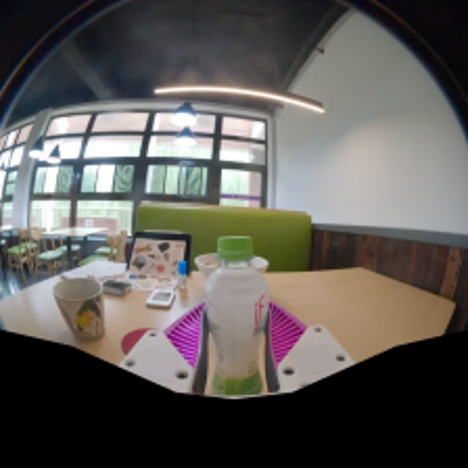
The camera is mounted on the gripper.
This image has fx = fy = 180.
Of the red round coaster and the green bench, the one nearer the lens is the red round coaster.
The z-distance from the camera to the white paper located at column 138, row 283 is 0.49 m.
